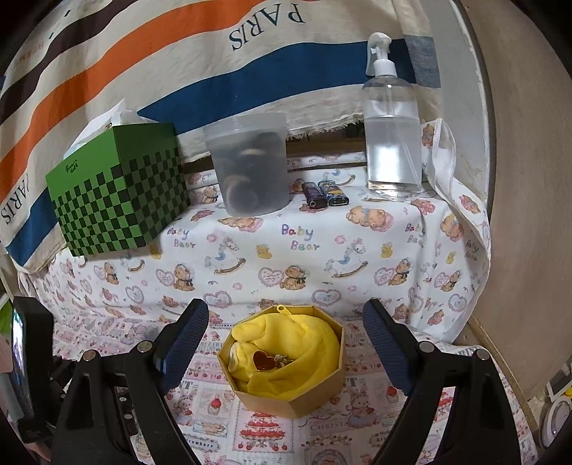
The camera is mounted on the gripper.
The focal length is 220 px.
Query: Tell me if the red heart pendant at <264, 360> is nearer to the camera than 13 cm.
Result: no
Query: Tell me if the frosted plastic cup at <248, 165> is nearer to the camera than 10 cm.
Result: no
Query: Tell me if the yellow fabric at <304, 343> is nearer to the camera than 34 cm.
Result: yes
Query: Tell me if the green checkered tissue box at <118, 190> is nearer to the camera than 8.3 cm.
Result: no
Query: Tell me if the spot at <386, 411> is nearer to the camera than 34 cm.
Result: yes
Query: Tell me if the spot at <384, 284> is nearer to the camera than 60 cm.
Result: yes
